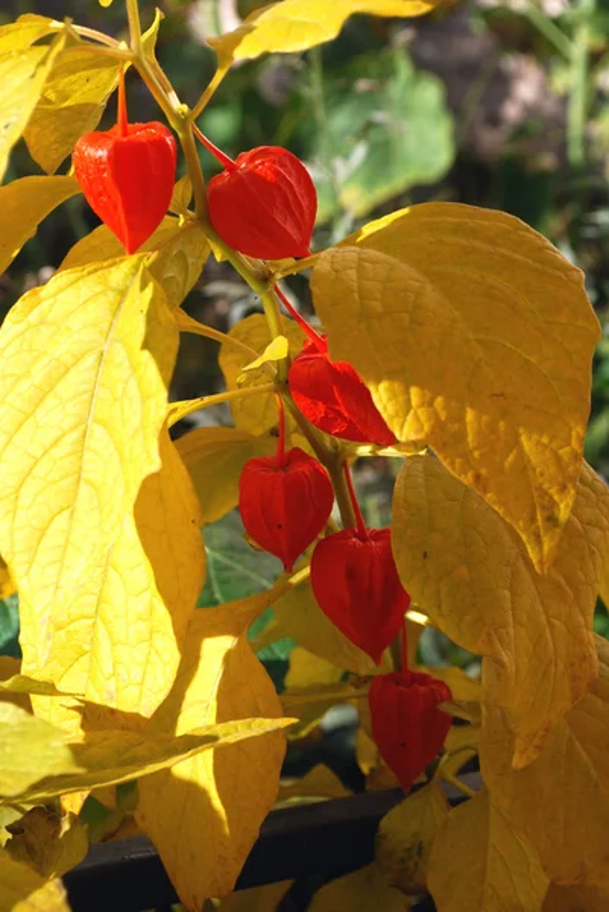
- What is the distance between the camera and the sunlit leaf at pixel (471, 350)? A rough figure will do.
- 28 in
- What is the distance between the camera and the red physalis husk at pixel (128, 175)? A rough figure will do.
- 29 in
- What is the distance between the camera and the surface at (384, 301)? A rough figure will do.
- 28 in
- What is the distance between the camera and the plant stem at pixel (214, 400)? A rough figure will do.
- 32 in
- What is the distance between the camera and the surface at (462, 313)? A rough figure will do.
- 28 in
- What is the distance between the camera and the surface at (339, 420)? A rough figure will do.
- 31 in
